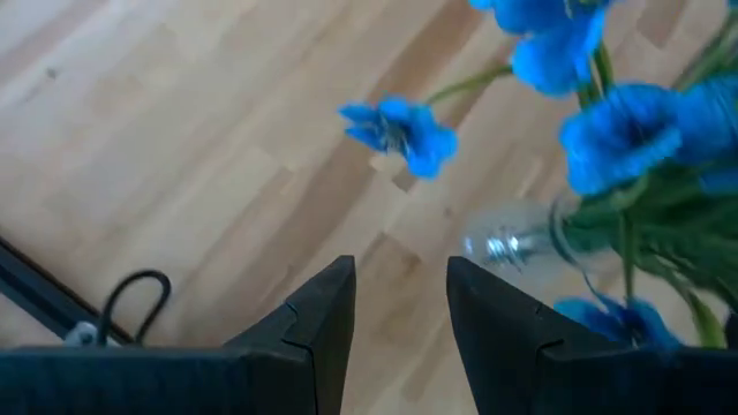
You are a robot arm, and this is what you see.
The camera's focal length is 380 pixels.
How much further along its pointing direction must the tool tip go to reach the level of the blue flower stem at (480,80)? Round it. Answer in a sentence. I'd say 12 inches.
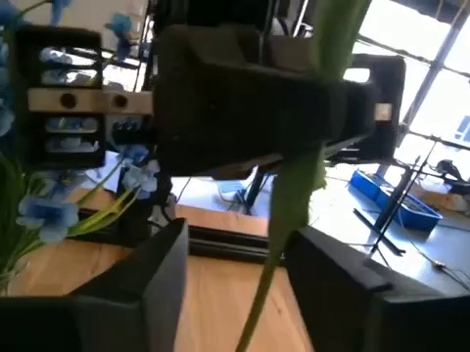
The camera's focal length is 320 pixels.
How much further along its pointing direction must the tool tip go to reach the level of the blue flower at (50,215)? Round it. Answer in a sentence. I'd say 3 inches.
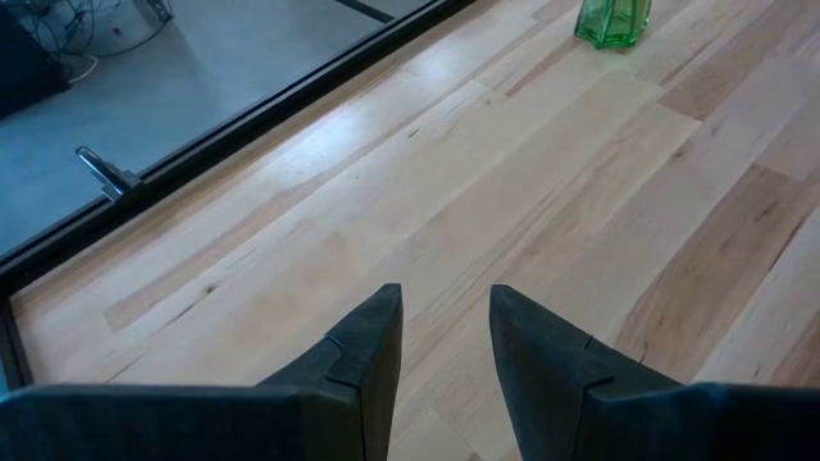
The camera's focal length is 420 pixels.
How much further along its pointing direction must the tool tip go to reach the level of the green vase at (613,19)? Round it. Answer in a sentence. I'd say 13 inches.
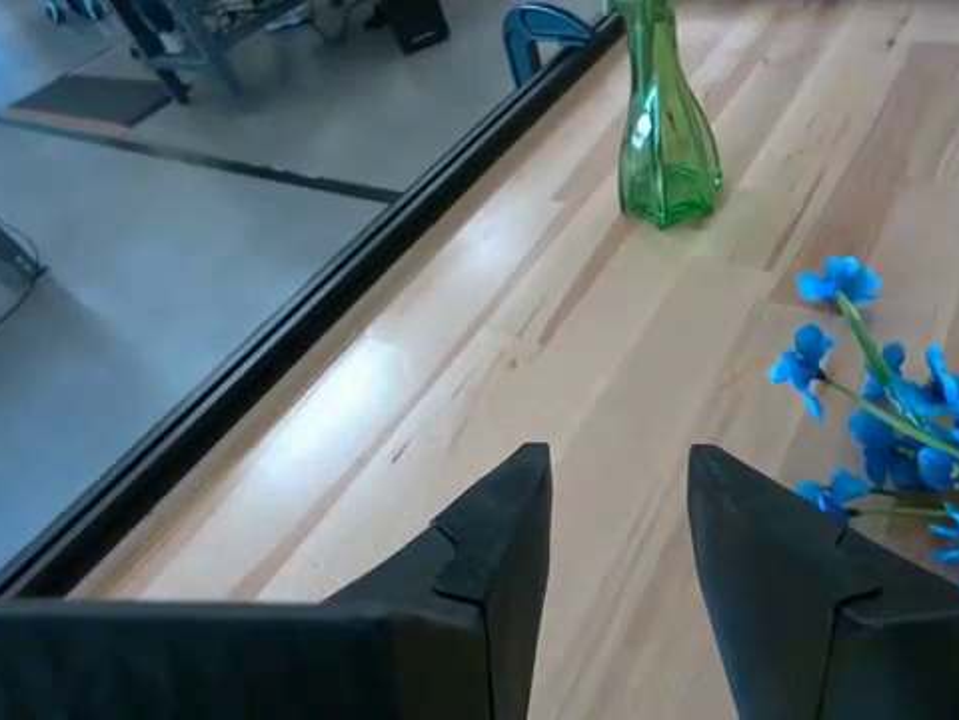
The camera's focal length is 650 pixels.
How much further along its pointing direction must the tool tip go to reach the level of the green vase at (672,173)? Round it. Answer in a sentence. I'd say 12 inches.
